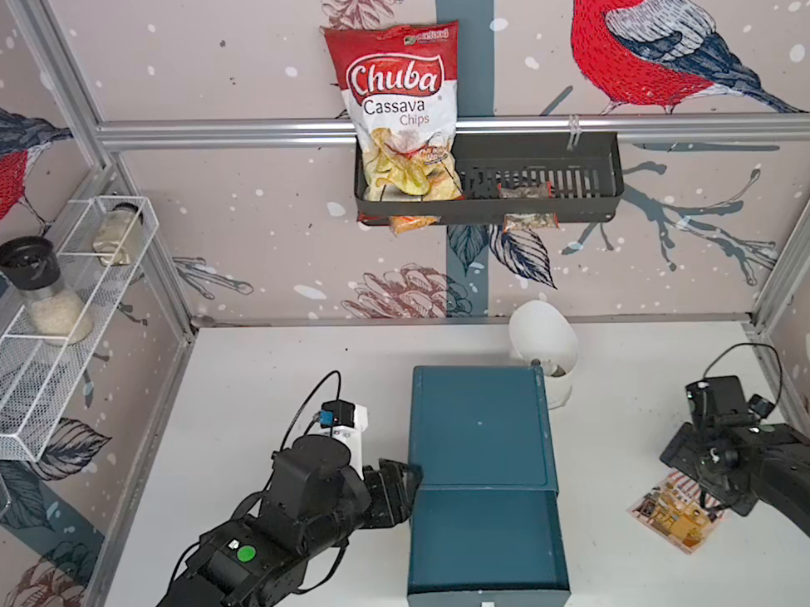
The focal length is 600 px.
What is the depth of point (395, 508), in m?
0.660
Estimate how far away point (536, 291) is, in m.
1.233
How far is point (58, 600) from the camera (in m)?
0.871
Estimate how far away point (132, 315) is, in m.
1.090
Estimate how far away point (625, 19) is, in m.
0.866
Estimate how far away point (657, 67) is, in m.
0.915
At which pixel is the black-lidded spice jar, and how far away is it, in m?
(53, 314), 0.741 m
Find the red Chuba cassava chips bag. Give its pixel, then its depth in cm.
(400, 84), 82.4 cm
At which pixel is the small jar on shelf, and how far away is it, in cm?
(115, 243), 84.3 cm
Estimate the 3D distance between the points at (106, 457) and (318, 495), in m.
0.627
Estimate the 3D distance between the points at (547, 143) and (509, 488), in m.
0.544
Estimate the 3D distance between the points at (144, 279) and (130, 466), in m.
0.345
